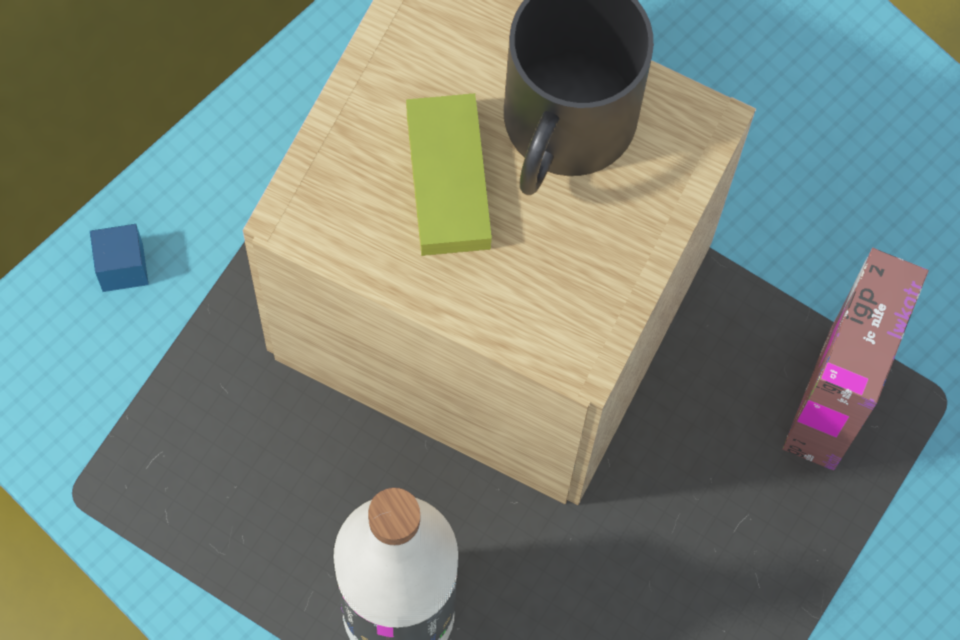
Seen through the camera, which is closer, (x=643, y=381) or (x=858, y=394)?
(x=858, y=394)

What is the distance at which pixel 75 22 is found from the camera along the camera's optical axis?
214.2cm

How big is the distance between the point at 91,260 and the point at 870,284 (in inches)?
21.88

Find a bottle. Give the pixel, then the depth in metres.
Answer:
(396,570), 1.542 metres

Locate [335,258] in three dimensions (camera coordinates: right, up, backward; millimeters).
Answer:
(-87, 37, -1571)

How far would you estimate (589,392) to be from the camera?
1549 mm

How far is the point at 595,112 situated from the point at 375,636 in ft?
1.268

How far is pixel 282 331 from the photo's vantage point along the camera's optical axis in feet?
5.699

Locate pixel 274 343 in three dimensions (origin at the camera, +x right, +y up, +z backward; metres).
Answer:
(-0.141, -0.016, -1.778)

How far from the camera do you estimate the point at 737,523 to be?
1.792m

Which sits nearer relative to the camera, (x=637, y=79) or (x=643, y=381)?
(x=637, y=79)

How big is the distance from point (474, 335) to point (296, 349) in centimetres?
23.8

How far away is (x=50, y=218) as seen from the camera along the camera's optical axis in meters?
2.426

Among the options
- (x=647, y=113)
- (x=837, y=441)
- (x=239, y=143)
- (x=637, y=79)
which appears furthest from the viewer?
(x=239, y=143)

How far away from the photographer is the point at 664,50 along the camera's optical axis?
1.895 metres

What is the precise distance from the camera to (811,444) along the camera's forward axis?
69.63 inches

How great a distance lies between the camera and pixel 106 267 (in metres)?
1.789

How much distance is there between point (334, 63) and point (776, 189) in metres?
0.333
